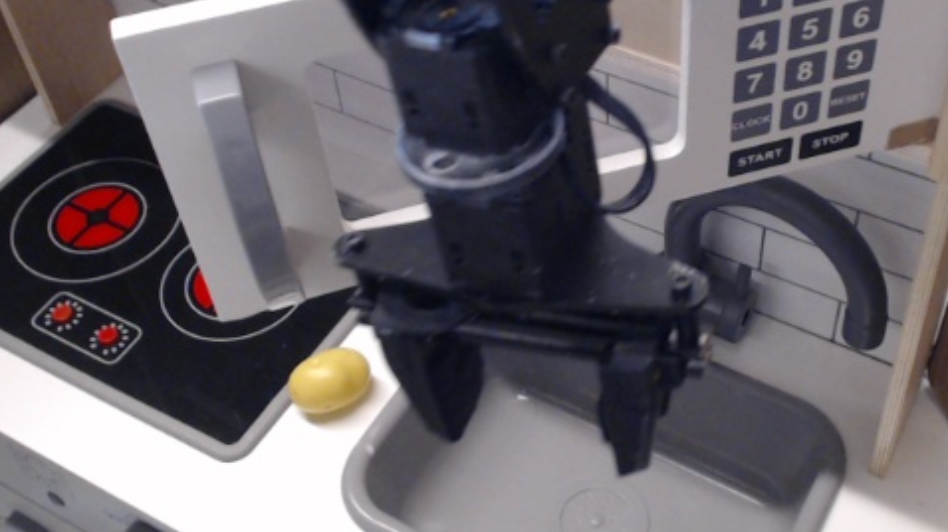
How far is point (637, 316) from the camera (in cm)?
30.9
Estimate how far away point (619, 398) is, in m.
0.312
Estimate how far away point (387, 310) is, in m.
0.328
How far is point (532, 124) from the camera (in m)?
0.278
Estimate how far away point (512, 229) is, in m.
0.287
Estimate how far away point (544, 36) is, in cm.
25.7
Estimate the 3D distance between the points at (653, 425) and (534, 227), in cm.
7.0
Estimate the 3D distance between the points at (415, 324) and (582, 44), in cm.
9.9
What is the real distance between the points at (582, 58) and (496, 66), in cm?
2.5
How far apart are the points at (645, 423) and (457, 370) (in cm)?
6.4
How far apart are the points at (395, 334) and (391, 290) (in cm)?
1.2
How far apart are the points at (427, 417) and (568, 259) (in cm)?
7.4
